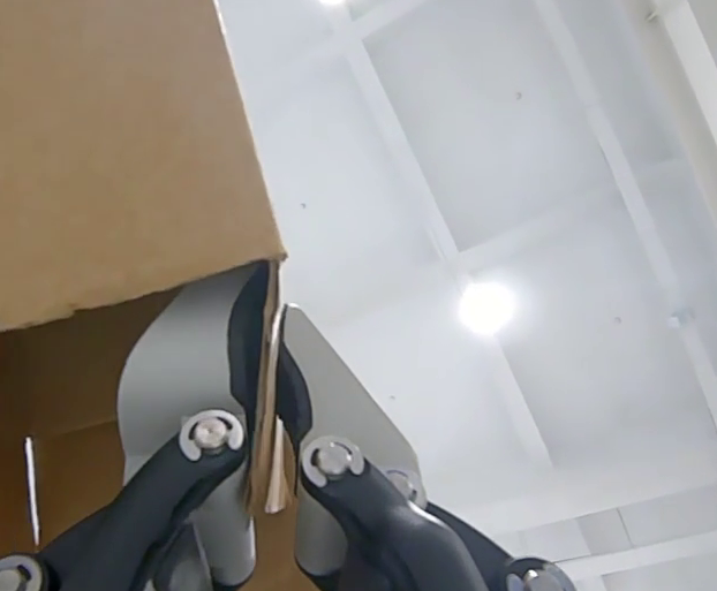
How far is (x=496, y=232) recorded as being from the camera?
4917 mm

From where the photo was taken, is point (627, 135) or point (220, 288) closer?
point (220, 288)

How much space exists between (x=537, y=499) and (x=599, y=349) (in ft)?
4.809

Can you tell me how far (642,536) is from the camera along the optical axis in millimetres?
5009

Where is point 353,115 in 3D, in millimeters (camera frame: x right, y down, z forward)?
(-49, -1568, 4920)

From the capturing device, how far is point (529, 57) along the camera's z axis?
467.7cm

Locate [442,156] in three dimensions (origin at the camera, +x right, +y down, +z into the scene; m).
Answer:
(0.699, -1.181, 4.888)

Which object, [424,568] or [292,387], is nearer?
[424,568]

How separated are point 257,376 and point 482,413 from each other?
17.446ft

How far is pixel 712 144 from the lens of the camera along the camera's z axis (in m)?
4.541

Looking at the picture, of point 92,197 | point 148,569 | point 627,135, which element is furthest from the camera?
point 627,135

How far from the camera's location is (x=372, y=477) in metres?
0.087

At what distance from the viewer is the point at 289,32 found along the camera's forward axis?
15.861 feet

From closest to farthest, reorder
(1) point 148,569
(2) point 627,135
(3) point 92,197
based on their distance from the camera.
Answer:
(1) point 148,569
(3) point 92,197
(2) point 627,135

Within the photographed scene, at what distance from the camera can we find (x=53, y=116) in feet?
0.324

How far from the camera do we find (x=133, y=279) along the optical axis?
9.2 cm

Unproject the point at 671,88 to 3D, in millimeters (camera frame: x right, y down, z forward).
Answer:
(2369, -1579, 4553)

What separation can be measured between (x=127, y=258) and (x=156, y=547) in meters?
0.048

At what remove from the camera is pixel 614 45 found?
4.596 meters

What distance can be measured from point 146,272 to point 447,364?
16.997 ft

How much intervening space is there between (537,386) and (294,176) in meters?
2.836

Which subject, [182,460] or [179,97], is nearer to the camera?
[182,460]

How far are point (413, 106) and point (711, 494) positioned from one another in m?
4.084
